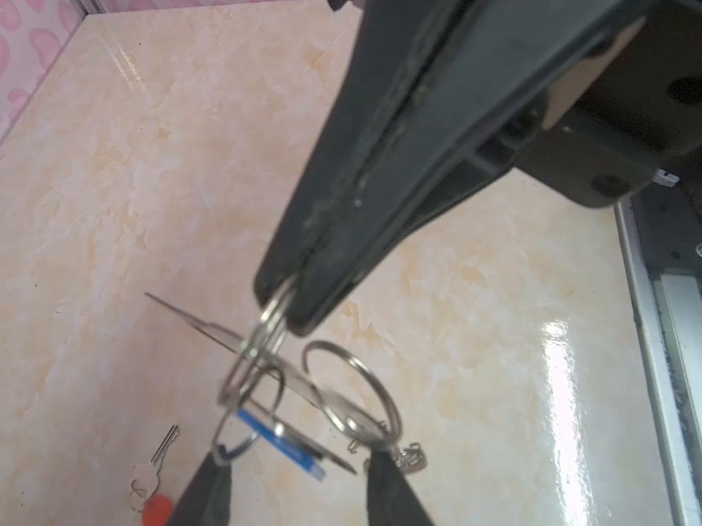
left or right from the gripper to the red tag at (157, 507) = left
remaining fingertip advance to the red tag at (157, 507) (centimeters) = 11.9
